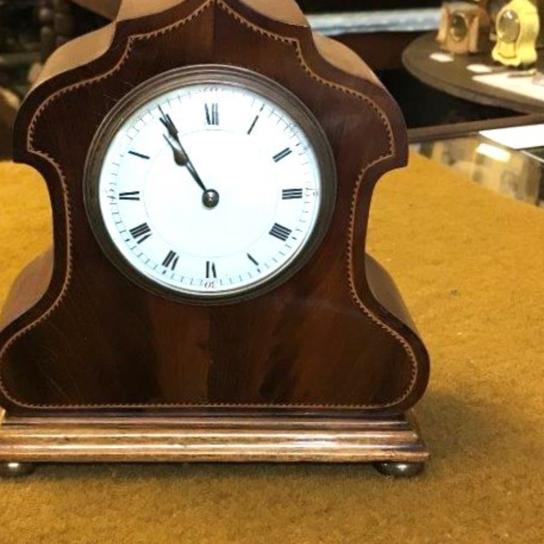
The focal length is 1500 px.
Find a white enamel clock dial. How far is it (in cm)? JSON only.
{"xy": [209, 182], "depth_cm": 66.2}
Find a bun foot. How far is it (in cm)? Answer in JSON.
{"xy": [399, 468], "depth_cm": 68.5}
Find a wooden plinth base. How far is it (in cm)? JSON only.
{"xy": [203, 441], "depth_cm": 68.3}
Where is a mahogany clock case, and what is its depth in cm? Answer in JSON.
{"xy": [186, 342], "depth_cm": 68.8}
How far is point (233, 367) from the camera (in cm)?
69.2
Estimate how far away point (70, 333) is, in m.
0.688
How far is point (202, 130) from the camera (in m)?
0.654
